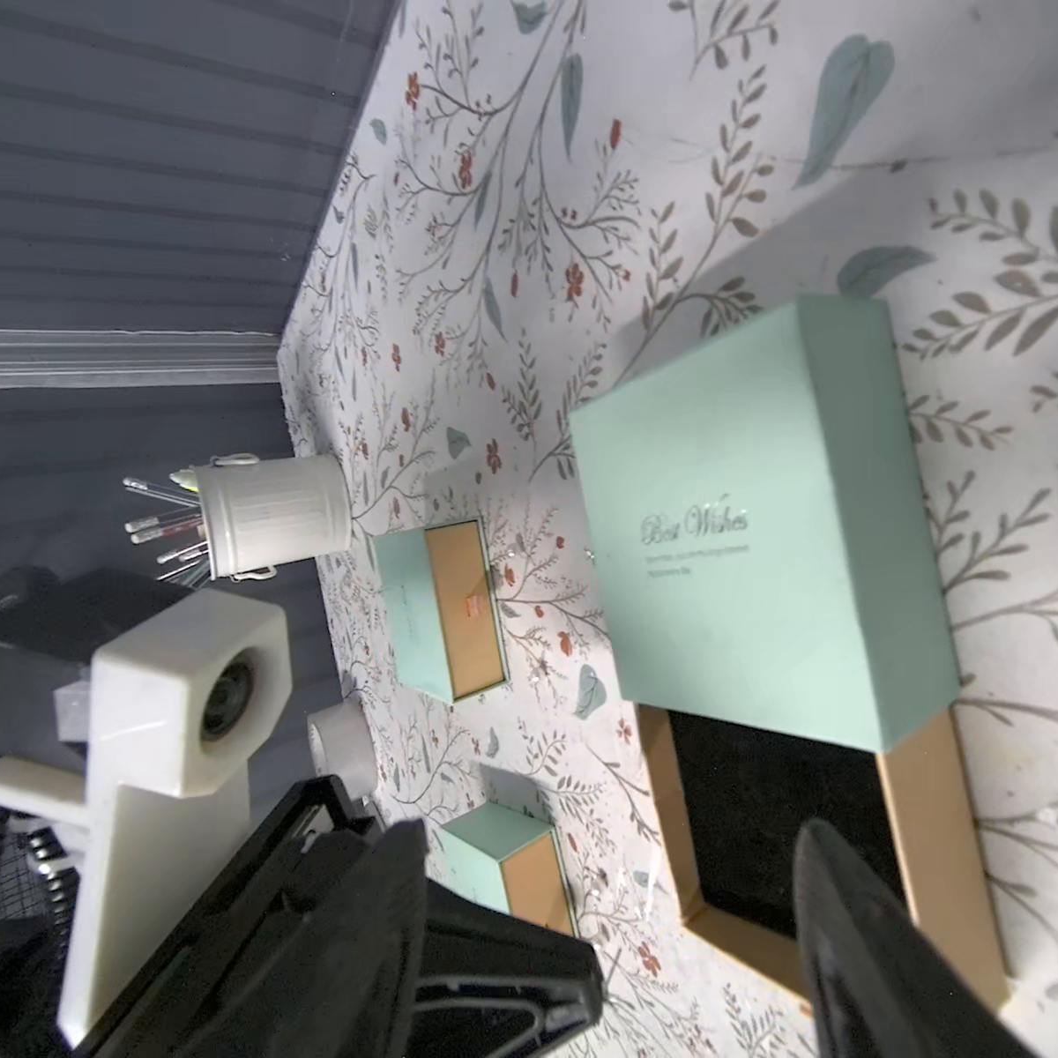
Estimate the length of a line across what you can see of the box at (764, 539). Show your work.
Actual size ≈ 9.7 cm
Edge pixels: (596, 573), (924, 508)
Size in pixels = √((924 - 596)² + (573 - 508)²) = 334 px
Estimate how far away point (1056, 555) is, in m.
0.125
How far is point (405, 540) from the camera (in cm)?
34.4
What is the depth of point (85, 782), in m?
0.111
